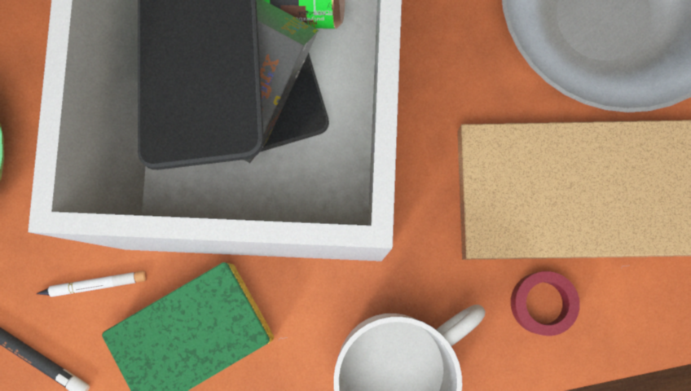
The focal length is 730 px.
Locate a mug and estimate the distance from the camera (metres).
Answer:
(403, 353), 0.553 metres

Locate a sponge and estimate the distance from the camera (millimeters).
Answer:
(189, 333), 528 millimeters

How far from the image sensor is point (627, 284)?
1.842 feet

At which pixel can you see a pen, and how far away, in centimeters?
(94, 283), 55.9 centimeters

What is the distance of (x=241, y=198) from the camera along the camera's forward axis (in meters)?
0.57

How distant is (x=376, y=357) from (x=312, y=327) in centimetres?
5.4

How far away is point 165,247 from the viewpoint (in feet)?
1.65

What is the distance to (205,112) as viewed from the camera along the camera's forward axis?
44.7 cm

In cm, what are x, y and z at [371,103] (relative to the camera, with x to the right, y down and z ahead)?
(2.0, -7.3, 58.0)

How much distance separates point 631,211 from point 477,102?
143 millimetres

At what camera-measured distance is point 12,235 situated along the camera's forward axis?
0.57 metres

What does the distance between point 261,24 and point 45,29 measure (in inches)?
8.68

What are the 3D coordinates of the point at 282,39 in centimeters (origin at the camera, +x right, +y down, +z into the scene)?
(-4.2, -10.3, 48.4)

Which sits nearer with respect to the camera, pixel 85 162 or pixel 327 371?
pixel 85 162

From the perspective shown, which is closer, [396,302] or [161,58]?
[161,58]

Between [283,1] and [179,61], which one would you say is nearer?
[179,61]

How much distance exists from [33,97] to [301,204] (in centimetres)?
23.3

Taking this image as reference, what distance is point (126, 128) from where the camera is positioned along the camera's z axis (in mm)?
526

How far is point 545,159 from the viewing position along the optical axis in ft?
1.81

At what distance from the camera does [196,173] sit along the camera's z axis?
0.57 m
